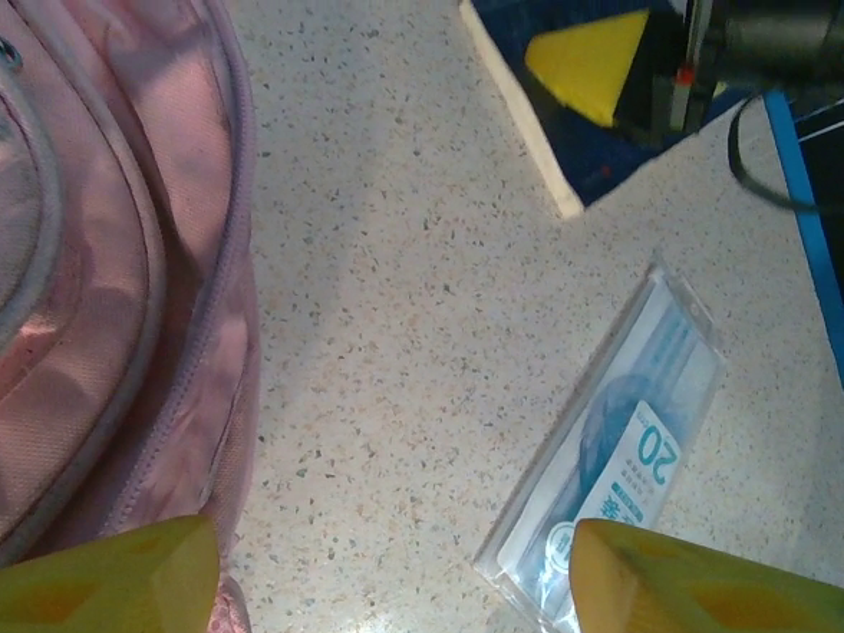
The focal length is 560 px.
<question>The blue book near (600, 158) and the packet near (615, 460): which one is farther from the gripper's fingertips?</question>
<answer>blue book</answer>
<question>Depth from the camera, the bag near (69, 287) as reference: is the packet near (615, 460) farther or closer?</question>
<answer>farther</answer>
<question>In which horizontal direction in the image should the gripper be moved to line up with the bag near (69, 287)?</question>
<answer>left</answer>
<question>Is the blue book near (600, 158) located up or down from the bag near (69, 287), as seen in the picture?</question>
<answer>up</answer>
